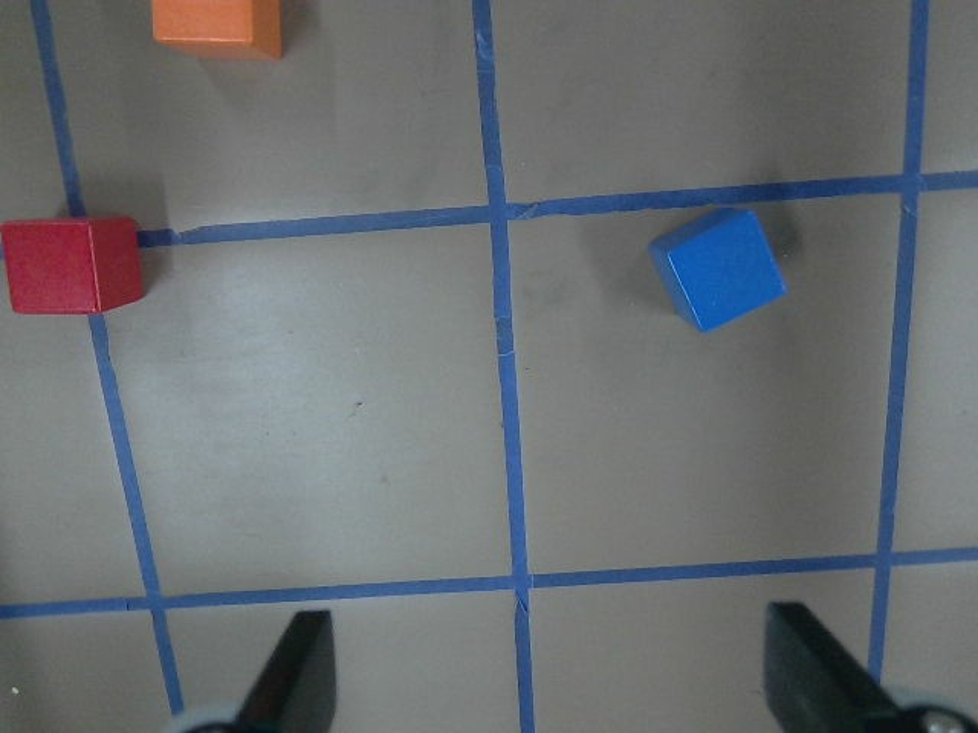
Is the red block located at column 69, row 266 right of the claw? Return a boolean.
Answer:
False
Horizontally, does moving the gripper right lead toward the orange block located at column 211, row 29? Return a boolean.
Answer:
False
Is the gripper's fingertip position short of the orange block located at column 211, row 29 after moving 100 millimetres forward? Return a boolean.
Answer:
True
robot gripper, reach the orange block located at column 211, row 29: which vertical image direction?
Answer:
up
On the screen, which way vertically is the orange block located at column 211, row 29 from the red block located at column 69, row 266? Up or down?
Answer:
up
